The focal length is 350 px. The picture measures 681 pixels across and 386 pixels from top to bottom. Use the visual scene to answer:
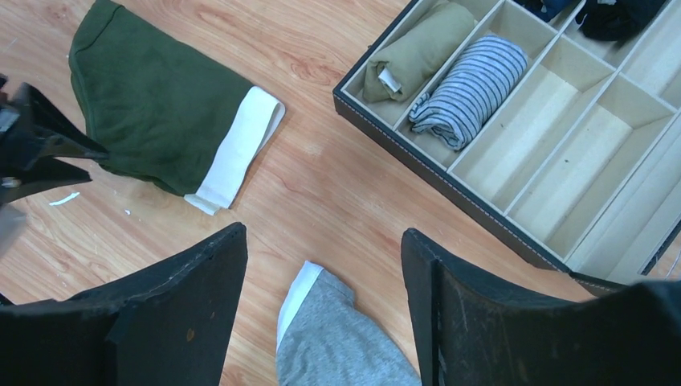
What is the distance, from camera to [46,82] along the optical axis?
1.240 ft

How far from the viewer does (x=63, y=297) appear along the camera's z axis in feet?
1.123

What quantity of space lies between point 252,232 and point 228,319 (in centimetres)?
22.5

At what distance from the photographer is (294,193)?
1.130 ft

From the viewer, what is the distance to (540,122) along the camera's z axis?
0.335 meters

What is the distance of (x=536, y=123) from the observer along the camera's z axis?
0.335 meters

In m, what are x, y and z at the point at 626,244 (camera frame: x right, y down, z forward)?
(0.231, 0.043, 0.272)

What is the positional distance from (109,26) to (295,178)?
0.871ft

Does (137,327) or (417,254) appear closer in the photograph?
(137,327)

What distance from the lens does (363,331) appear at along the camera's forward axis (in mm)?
305

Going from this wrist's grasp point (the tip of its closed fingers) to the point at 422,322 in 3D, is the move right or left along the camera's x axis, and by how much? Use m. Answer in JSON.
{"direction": "right", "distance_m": 0.033}

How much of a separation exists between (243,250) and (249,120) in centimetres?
22.4

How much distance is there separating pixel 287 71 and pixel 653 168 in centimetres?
34.1

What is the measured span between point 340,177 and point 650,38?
31.6 cm

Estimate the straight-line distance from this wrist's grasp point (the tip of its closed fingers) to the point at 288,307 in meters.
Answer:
0.189

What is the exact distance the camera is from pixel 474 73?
0.289 m

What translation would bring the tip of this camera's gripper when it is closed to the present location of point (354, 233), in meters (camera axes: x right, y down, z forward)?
(0.023, 0.023, 0.186)

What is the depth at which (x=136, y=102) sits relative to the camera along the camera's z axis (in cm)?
36.0

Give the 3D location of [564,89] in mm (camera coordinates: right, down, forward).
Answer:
(225, -100, 337)

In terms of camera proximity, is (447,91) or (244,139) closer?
(447,91)

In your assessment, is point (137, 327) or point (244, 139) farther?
point (244, 139)

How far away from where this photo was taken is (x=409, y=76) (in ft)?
0.976

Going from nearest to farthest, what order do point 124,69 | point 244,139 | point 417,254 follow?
point 417,254, point 244,139, point 124,69

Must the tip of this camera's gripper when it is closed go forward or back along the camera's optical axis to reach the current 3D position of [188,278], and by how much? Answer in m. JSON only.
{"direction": "back", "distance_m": 0.058}

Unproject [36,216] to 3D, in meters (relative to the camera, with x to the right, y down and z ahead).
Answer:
(-0.314, 0.027, 0.356)

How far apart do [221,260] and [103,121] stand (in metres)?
0.328

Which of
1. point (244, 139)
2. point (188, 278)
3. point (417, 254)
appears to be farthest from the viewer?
point (244, 139)
